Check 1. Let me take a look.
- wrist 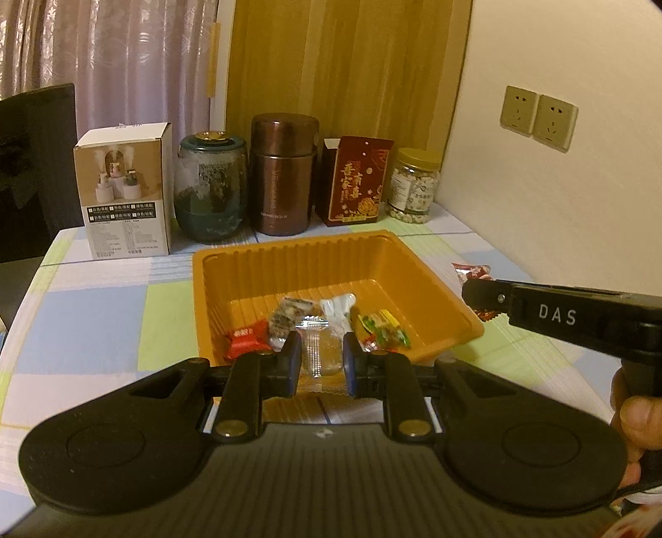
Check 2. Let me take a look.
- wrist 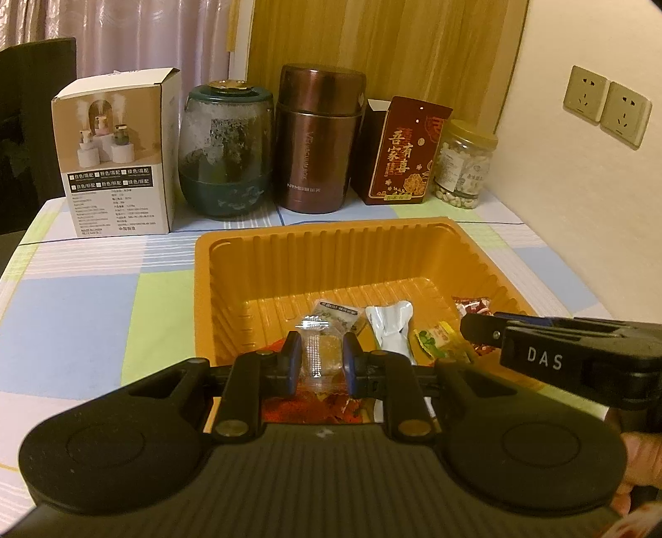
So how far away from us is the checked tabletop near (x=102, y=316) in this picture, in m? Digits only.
0.236

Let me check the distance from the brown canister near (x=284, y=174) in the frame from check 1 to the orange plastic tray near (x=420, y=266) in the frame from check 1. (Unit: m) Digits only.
0.252

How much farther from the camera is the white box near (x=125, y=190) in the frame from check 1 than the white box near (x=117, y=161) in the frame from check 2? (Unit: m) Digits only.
0.090

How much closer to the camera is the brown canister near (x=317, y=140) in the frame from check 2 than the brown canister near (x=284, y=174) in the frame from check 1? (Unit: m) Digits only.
0.106

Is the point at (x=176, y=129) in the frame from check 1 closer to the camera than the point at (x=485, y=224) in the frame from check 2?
No.

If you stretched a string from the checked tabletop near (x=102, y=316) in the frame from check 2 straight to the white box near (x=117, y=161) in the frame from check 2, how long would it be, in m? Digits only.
0.163

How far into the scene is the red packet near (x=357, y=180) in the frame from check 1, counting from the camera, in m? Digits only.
0.536

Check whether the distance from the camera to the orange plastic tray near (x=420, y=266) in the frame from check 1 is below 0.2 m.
No.

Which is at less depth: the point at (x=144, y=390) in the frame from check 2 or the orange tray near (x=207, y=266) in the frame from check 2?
point at (x=144, y=390) in the frame from check 2

